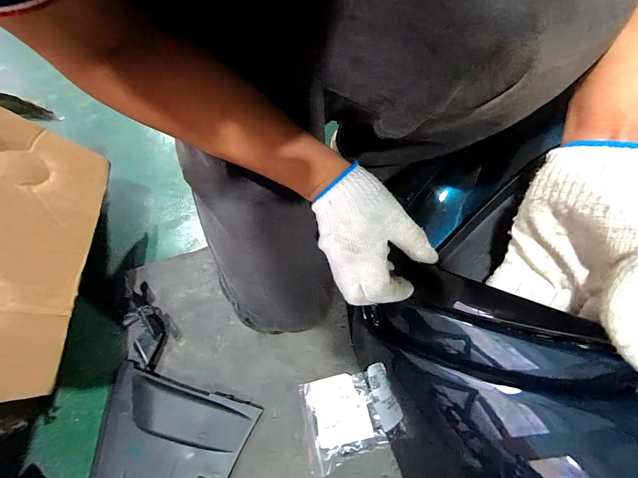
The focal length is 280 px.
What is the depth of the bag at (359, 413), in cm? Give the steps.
Edge pixels: (307, 433), (400, 406)
Physical size ≈ 13.0 cm
Apparent size = √((400 − 307)² + (433 − 406)²) = 97 px
Distance = focal length × physical size ÷ apparent size = 280 × 13.0 ÷ 97 = 37.5 cm
